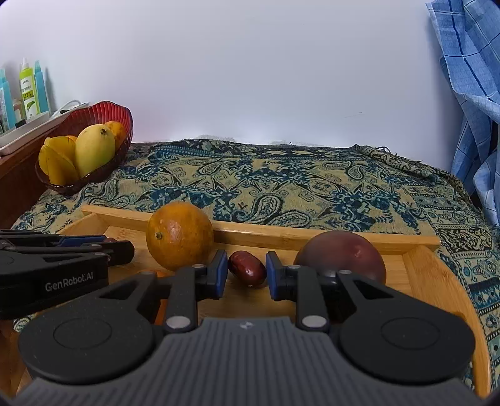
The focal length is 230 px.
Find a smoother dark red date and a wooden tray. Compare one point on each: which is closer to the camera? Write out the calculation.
Smoother dark red date: at (243, 265), depth ≈ 13.4 cm
Wooden tray: at (415, 271), depth ≈ 15.6 cm
Compare the depths: 13.4 < 15.6
Answer: smoother dark red date
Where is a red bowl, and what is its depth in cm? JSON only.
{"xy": [103, 111], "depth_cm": 40.9}
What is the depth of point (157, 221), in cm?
16.0
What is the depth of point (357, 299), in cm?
6.6
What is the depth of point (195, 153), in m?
0.399
